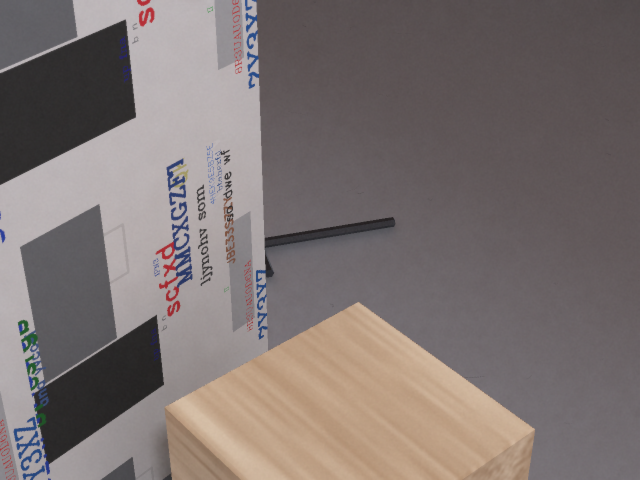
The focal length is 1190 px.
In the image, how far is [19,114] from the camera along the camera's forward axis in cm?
22.9

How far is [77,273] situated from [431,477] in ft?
0.287

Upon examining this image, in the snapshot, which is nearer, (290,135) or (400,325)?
(400,325)

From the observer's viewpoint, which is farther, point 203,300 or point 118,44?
point 203,300

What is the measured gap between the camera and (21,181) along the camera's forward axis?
0.236 m

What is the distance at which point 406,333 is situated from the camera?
14.37 inches

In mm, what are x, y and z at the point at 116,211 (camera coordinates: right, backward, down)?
(-45, -261, -6)

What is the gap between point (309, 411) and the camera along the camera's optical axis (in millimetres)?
257

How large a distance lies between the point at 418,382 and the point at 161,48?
0.092 metres

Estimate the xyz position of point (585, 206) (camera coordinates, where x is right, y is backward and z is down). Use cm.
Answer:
(9.4, -42.1, -1.2)

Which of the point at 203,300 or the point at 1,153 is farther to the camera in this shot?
the point at 203,300

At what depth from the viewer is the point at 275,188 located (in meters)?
0.430

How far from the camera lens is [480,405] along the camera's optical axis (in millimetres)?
258

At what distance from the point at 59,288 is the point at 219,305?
57 mm

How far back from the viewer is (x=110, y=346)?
0.910 ft

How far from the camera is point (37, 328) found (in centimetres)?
25.6

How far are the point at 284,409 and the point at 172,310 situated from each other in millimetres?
47

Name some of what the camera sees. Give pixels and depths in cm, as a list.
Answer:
- hex key (323, 234): 40.4 cm
